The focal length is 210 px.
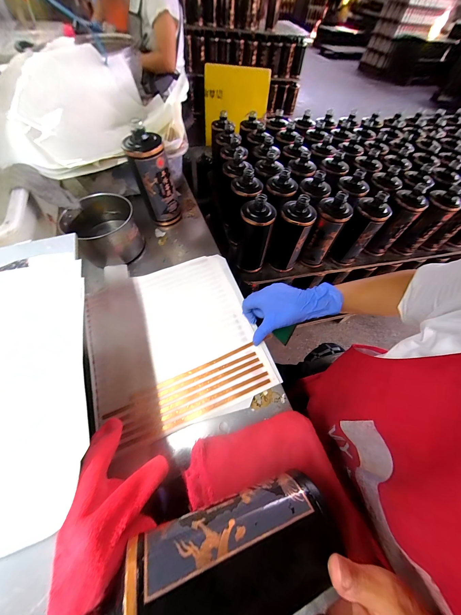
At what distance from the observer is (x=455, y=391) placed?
0.608 feet

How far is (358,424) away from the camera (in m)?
0.261

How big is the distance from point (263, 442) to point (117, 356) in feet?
0.885

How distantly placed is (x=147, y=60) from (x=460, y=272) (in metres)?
1.967

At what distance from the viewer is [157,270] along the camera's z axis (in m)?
0.469

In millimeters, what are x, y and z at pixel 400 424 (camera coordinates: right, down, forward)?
(173, 119, 215)

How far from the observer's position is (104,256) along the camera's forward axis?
0.453 metres

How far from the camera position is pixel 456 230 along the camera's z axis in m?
0.629

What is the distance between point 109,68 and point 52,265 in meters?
0.743

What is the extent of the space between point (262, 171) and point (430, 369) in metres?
0.563

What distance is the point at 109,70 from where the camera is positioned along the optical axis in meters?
0.636

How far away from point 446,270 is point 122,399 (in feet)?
1.614

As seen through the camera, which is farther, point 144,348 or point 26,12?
point 26,12

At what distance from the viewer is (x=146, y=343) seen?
1.250ft

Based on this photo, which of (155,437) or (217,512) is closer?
(217,512)

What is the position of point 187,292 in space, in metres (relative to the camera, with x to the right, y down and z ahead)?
(-0.087, -0.031, 0.429)

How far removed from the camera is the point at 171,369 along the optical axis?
0.361 m

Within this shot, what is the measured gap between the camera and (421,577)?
0.193 m

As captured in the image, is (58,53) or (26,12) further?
(26,12)

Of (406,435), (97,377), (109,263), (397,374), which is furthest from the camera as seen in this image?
(109,263)

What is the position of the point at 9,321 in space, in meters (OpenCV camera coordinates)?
(-0.285, 0.019, 0.273)

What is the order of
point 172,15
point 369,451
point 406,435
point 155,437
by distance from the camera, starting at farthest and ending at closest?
1. point 172,15
2. point 155,437
3. point 369,451
4. point 406,435

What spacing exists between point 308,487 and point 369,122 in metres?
1.124
